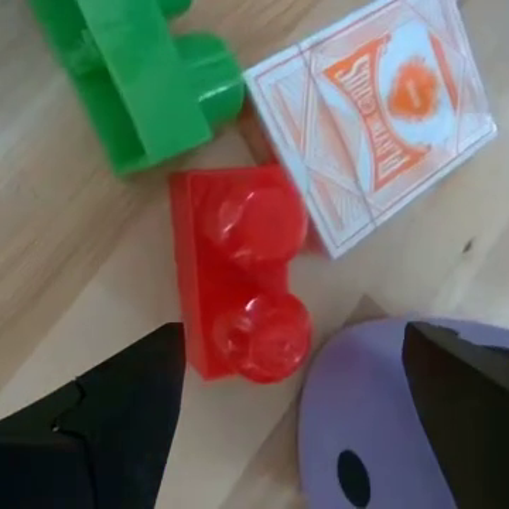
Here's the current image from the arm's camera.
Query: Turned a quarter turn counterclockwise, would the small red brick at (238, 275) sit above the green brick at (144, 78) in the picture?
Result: yes
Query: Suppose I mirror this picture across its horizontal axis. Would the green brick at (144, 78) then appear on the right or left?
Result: left
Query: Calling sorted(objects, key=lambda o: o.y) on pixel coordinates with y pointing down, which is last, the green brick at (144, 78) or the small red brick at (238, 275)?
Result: the small red brick
